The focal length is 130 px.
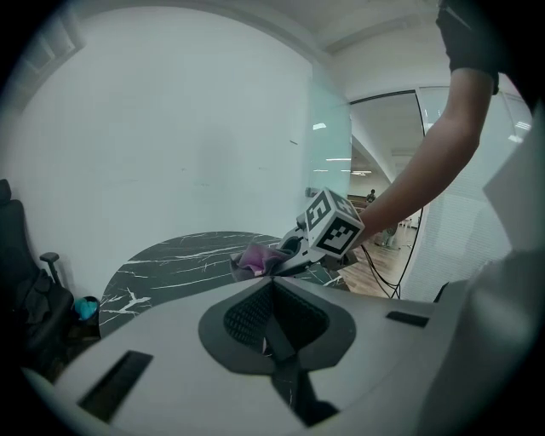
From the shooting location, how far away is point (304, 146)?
1030 mm

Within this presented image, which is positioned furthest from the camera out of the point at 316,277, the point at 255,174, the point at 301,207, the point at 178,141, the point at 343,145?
the point at 343,145

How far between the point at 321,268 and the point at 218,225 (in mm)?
633

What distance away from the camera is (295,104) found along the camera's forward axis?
0.896m

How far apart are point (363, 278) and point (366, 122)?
299.2cm

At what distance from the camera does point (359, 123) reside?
6.203 feet

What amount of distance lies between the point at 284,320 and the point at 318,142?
136.7 centimetres

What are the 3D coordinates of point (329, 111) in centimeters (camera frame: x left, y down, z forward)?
(-61.0, -113.9, 109.3)

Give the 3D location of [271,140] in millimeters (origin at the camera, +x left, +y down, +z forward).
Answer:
(11, -560, 862)

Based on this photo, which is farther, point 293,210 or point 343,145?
point 343,145

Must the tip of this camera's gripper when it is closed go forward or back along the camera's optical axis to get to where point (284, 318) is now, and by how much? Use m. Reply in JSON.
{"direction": "back", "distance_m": 0.022}

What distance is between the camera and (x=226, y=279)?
1.191 ft

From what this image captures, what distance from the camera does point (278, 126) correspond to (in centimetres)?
86.7

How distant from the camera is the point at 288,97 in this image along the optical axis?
2.775ft

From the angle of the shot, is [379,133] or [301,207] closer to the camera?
[301,207]

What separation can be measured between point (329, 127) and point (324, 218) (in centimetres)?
146.3

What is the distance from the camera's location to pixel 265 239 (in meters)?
0.719

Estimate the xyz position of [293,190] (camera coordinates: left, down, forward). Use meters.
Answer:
(-0.173, -0.218, 1.055)

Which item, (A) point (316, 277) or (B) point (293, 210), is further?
(B) point (293, 210)

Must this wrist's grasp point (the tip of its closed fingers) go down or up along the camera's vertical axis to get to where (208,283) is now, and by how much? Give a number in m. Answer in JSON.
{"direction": "down", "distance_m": 0.145}

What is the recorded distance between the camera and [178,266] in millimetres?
375

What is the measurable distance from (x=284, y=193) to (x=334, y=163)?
0.744m

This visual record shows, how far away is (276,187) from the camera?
96.1cm

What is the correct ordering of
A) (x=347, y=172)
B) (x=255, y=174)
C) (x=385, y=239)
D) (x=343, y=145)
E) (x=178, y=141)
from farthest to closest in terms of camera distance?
(x=385, y=239) > (x=347, y=172) > (x=343, y=145) > (x=255, y=174) > (x=178, y=141)

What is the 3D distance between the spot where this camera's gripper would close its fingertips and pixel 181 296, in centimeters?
32.5

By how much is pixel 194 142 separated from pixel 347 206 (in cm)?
81.0

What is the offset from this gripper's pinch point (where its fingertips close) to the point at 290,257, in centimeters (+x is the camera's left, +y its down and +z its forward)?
(-2.8, 2.8, 13.5)
